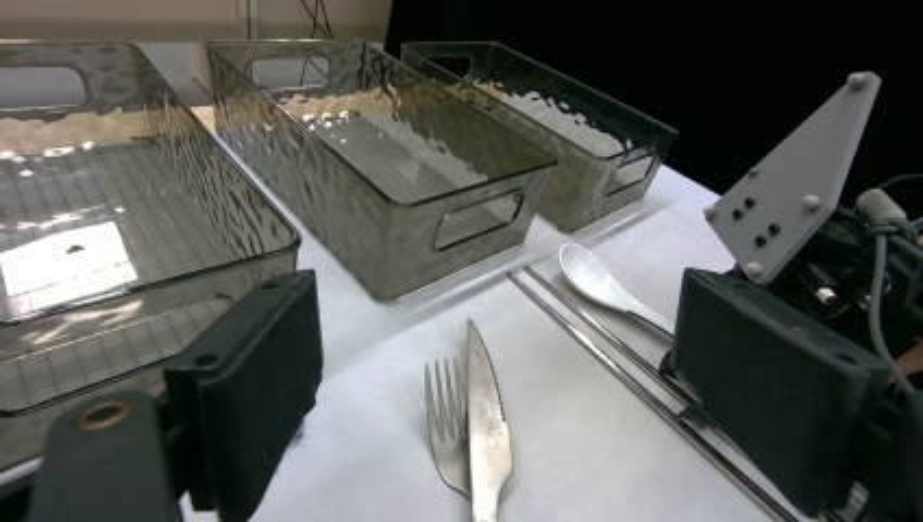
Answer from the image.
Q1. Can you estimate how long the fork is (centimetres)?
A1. 6.8 centimetres.

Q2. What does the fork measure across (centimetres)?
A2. 1.9 centimetres.

